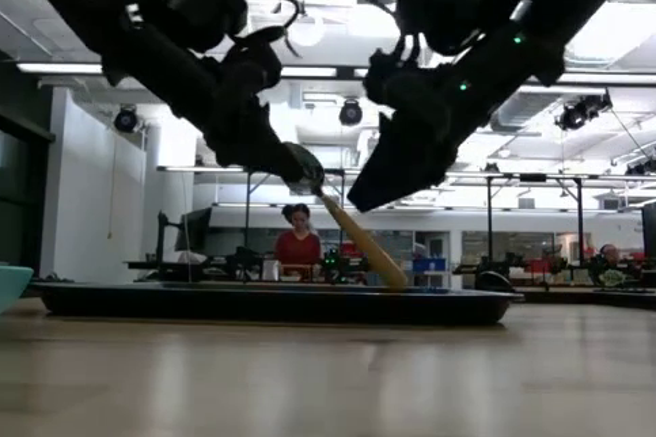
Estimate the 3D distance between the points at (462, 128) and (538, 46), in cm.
9.1
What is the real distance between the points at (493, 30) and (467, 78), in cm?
5.1
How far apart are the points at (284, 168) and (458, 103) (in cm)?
17.7
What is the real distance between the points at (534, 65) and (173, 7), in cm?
33.8
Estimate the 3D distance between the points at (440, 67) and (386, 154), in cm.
9.2
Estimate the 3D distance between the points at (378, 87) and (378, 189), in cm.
8.8
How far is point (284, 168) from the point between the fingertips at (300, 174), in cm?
2.0
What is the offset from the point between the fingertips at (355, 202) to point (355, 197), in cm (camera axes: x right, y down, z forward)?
-0.2, -0.3, -2.4
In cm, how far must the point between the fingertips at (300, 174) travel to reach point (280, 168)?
2.4
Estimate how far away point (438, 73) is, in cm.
39.0
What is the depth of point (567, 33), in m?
0.389
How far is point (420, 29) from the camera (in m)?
0.411
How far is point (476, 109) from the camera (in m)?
0.382
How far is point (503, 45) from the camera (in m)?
0.375
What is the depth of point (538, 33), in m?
0.400
